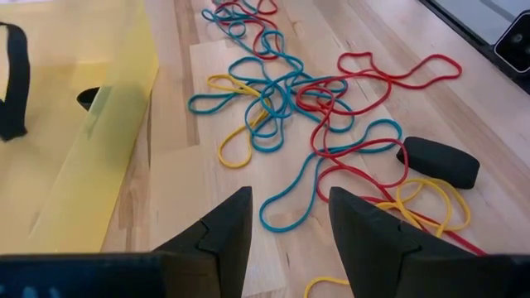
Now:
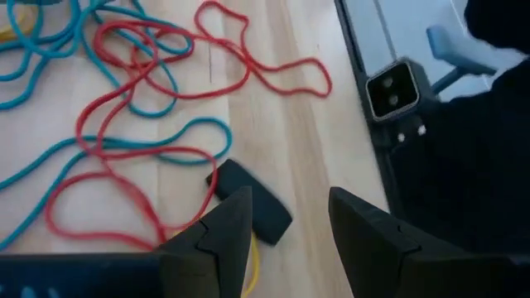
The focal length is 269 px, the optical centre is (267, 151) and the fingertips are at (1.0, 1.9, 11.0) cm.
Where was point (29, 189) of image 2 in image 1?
[304, 184]
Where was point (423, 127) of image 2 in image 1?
out of view
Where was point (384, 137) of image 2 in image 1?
out of view
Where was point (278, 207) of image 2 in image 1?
[465, 157]
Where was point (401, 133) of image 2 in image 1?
out of view
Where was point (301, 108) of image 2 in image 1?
[442, 92]
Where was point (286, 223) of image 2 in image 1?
[475, 169]
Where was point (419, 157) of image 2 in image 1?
out of view
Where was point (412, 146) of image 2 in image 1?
out of view
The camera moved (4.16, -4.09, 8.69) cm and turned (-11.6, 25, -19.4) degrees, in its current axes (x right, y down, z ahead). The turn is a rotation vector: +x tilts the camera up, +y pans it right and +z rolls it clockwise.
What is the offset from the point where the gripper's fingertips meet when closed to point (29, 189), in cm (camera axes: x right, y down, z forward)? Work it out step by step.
In image 1: (304, 184)
Lens distortion: small
With the camera's turn undone = (304, 184) rotated by (11.6, -25, 19.4) degrees = (182, 120)
Shift in x = 182 - 29 = 153 px
Pixels from centre = 182 - 267 = -85 px
Depth = (focal length * move right - pixels from centre * move ahead) / shift = (269 * 4.16 - (-85) * 8.69) / 153 = (1119.04 - (-738.65)) / 153 = 1857.69 / 153 = 12.1 cm
Right of the camera = (x - centre x) * depth / focal length = (29 - 267) * 12.1 / 269 = -10.7 cm
Down from the camera = (y - centre y) * depth / focal length = (189 - 151) * 12.1 / 269 = 1.7 cm
Offset = (right, down, depth) - fingertips = (-10.7, 1.7, 12.1) - (1.0, 1.9, 11.0) = (-11.7, -0.2, 1.1) cm
Between the fingers? no
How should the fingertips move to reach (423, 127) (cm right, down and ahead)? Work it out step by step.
In image 1: out of view, so can't triangulate
Depth by eye ~ 22.8 cm
Right of the camera ~ 13.4 cm
Down from the camera ~ -2.0 cm
Offset = (right, down, depth) - fingertips = (13.4, -2.0, 22.8) - (1.0, 1.9, 11.0) = (12.4, -3.9, 11.8) cm
Between the fingers? no
